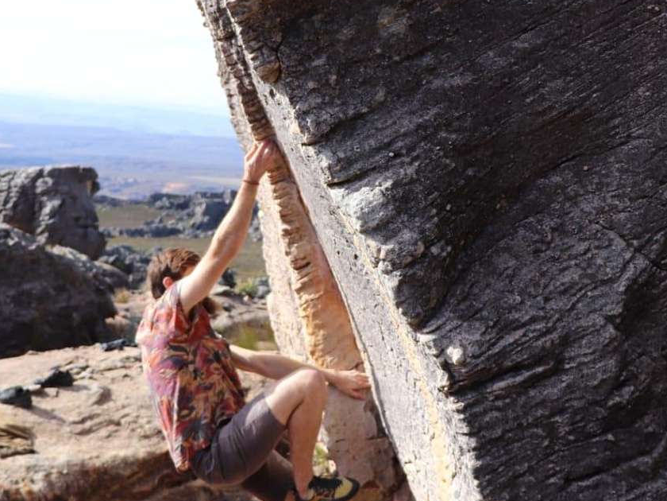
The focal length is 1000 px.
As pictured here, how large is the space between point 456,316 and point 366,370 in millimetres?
2669

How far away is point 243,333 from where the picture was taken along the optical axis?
1289cm

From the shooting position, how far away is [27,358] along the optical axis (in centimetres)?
1201

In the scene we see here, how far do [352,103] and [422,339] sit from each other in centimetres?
108

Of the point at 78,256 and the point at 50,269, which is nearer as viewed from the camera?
the point at 50,269

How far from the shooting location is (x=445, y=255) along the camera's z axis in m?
4.31

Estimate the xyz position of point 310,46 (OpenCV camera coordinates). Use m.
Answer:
(-0.10, -0.89, 4.40)

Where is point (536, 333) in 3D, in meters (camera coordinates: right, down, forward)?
(0.89, 0.36, 4.35)

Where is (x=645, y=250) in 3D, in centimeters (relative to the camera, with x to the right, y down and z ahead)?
(140, 0, 442)

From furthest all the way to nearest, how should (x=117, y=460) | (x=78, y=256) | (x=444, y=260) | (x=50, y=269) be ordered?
(x=78, y=256) > (x=50, y=269) > (x=117, y=460) > (x=444, y=260)

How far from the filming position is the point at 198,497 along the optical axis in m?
9.32

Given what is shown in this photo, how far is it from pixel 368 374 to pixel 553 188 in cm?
267

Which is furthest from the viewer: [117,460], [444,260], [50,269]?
[50,269]

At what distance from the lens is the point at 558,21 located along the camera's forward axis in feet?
14.4

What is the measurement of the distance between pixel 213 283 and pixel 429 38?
235cm

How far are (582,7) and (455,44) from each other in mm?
589

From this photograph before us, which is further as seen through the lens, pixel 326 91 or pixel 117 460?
pixel 117 460

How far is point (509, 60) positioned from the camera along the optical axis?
4.38 meters

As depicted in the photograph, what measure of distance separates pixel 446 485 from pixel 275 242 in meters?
3.28

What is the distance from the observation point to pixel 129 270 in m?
29.4

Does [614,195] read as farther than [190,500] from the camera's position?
No

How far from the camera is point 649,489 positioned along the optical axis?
445cm

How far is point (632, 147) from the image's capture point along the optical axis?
4.43 meters
